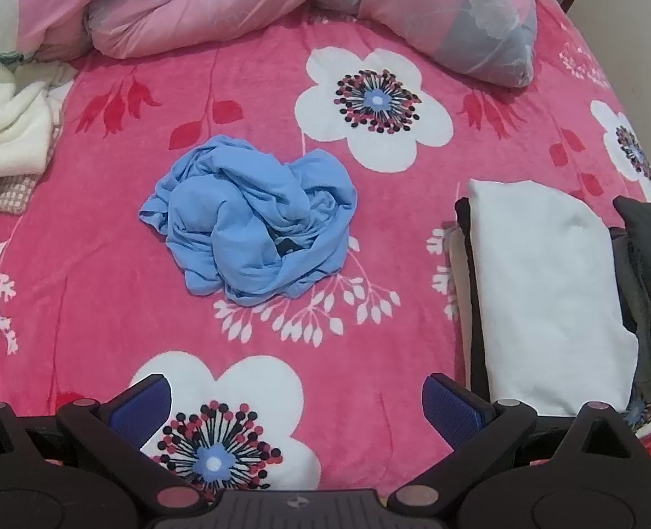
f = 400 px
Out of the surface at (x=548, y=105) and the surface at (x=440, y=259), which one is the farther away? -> the surface at (x=548, y=105)
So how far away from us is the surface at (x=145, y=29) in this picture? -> 20.4 inches
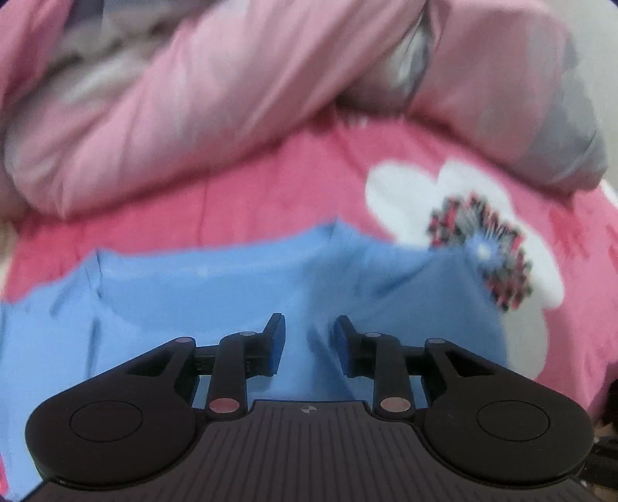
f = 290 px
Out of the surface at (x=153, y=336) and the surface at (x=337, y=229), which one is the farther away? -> the surface at (x=337, y=229)
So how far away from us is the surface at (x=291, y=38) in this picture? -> 7.2 inches
